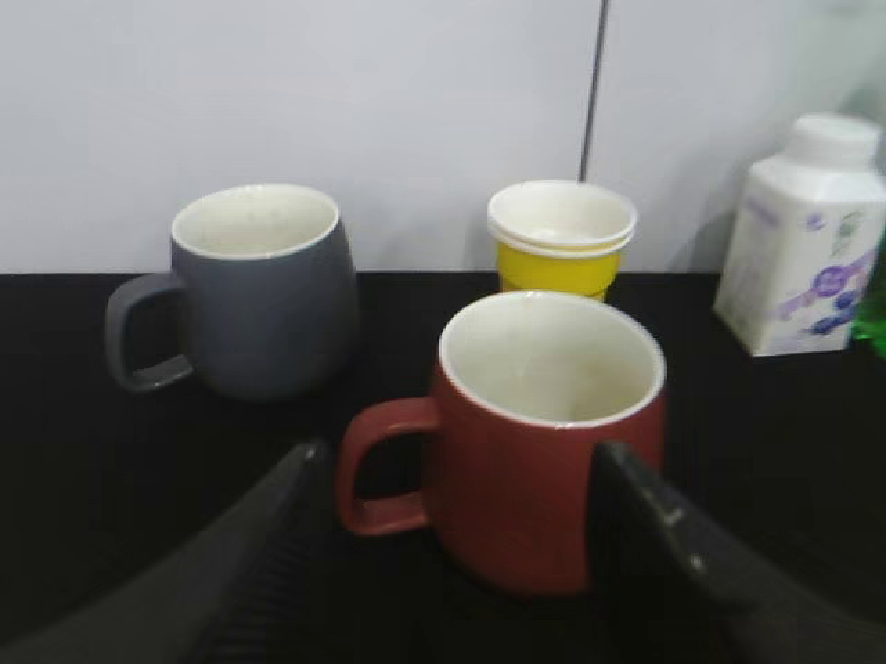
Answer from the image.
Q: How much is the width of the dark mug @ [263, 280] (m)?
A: It's about 0.107 metres across.
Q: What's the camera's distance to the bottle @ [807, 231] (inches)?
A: Maybe 13.2 inches.
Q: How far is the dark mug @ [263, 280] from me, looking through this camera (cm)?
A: Roughly 29.9 centimetres from the viewpoint.
